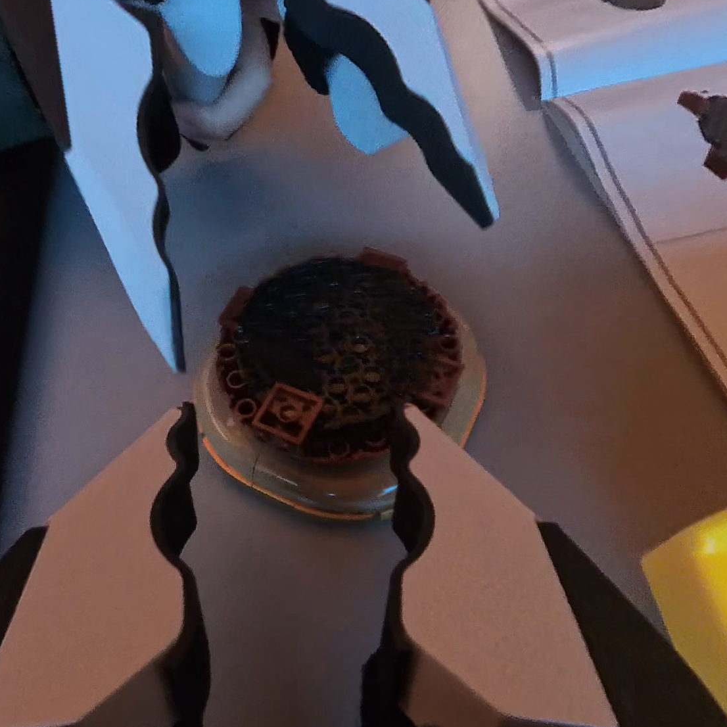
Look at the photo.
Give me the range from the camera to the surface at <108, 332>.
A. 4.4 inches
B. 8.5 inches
B
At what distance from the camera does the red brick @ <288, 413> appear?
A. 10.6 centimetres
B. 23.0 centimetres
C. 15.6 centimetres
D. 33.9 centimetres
C
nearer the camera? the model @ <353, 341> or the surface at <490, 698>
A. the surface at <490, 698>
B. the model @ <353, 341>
A
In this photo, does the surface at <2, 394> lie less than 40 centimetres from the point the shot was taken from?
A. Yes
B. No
A
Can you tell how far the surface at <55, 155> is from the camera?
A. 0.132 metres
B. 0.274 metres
B
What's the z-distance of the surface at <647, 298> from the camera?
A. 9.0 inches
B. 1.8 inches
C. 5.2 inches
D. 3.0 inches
A
